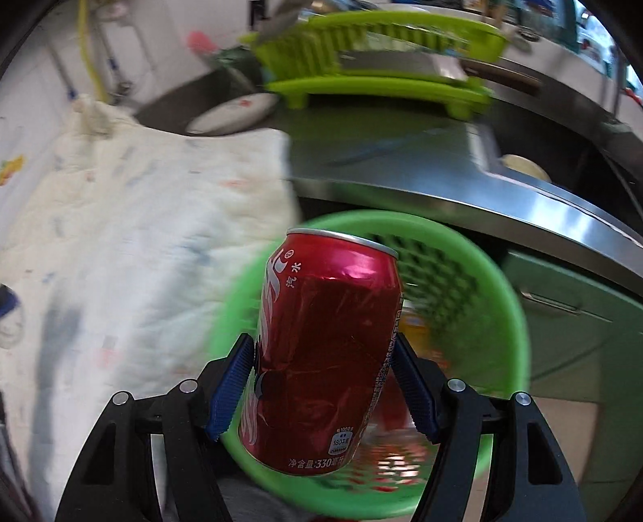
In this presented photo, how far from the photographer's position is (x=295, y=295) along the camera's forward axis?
8.8 centimetres

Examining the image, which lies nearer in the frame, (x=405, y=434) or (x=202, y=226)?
(x=405, y=434)

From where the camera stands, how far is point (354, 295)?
0.09 m

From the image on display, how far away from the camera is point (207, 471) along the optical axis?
40 millimetres

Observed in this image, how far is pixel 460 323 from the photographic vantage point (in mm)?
241

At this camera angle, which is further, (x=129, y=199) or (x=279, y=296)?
(x=129, y=199)

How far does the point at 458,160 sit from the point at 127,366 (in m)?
0.41

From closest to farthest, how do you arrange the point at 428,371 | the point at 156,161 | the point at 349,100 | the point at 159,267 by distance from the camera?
1. the point at 428,371
2. the point at 159,267
3. the point at 156,161
4. the point at 349,100

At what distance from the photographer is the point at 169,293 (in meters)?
0.21

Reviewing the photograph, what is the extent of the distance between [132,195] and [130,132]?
0.710ft

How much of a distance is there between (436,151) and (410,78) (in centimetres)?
14.2

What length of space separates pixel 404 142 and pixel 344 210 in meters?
0.12

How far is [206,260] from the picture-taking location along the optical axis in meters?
0.25

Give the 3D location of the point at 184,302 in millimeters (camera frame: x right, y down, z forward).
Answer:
(-141, 41, 228)

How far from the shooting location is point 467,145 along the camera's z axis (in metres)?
0.26

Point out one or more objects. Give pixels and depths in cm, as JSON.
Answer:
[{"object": "motion-blurred green basket", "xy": [508, 306], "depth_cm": 16.7}, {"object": "dented red can", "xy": [321, 355], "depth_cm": 8.7}]

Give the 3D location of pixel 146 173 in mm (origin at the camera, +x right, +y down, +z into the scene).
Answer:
(-311, -161, 347)

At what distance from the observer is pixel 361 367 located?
0.09 meters
